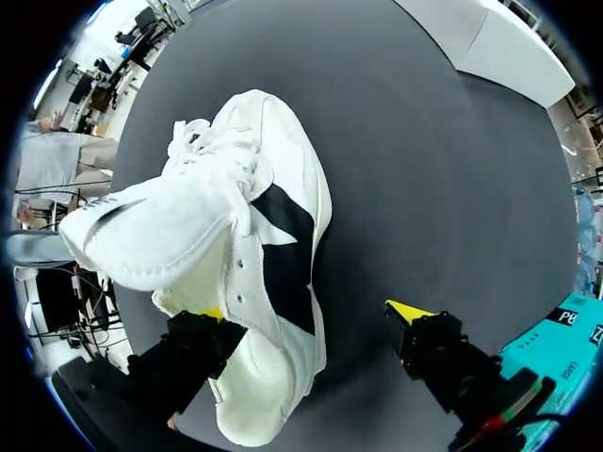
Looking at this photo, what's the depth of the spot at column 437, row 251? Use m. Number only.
0.163
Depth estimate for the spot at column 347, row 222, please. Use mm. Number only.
177
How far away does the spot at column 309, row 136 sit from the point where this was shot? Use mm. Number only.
184
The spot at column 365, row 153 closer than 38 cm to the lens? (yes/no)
yes
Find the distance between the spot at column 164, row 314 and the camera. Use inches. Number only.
8.2
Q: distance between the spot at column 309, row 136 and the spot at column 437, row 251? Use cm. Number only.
17.0
